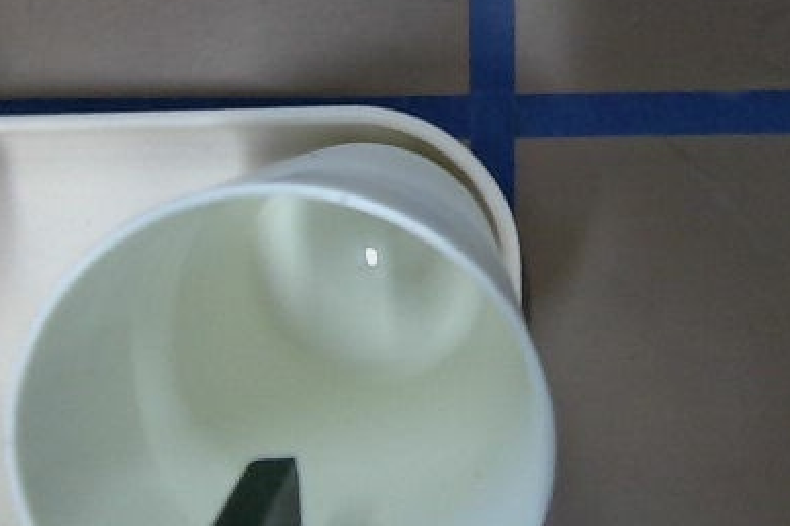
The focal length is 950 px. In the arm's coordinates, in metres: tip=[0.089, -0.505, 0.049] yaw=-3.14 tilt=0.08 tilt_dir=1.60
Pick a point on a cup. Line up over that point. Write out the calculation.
Cup: at (318, 308)
Spot straight below the gripper: (579, 346)
Error right in the picture ≈ -0.058 m
Error up in the picture ≈ 0.010 m
Picture right, in the arm's axes = (cos(yaw), sin(yaw)) = (cos(-3.14), sin(-3.14)) = (-1.000, -0.002)
Picture up, in the arm's axes = (-sin(yaw), cos(yaw)) = (0.002, -1.000)
Move = error right × picture right + error up × picture up = -0.058 × (-1.000, -0.002) + 0.010 × (0.002, -1.000) = (0.058, -0.010) m
New position = tip + move = (0.089, -0.505) + (0.058, -0.010) = (0.147, -0.515) m
Distance to move = √(0.058² + (-0.010)²) = 0.059 m
Lined up before moving (within 0.02 m)? 0.059 ≥ 0.02, so no
